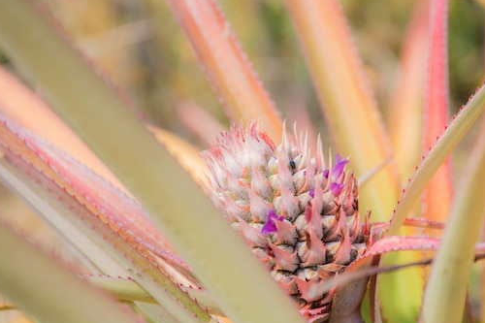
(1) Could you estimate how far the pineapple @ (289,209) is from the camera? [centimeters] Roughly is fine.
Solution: 41
